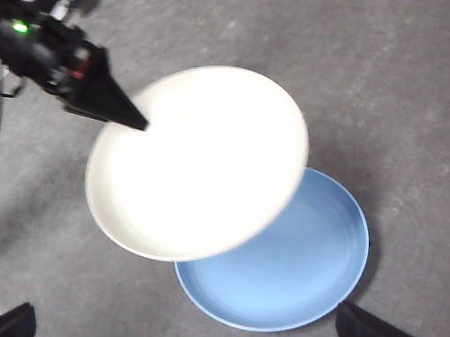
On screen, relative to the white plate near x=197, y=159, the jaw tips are lower.
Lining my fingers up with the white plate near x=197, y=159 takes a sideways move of 1.1 centimetres right.
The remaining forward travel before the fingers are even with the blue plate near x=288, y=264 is 27.6 centimetres.
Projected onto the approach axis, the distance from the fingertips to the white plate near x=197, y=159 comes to 25.9 centimetres.
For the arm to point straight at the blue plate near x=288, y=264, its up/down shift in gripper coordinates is 13.0 centimetres down.
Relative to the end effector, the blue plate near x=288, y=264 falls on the right.
